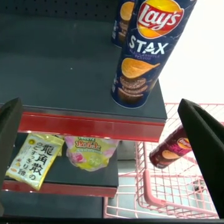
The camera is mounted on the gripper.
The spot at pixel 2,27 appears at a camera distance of 18 inches.
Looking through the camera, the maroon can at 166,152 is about 23 inches away.
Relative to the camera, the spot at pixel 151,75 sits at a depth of 12 inches.
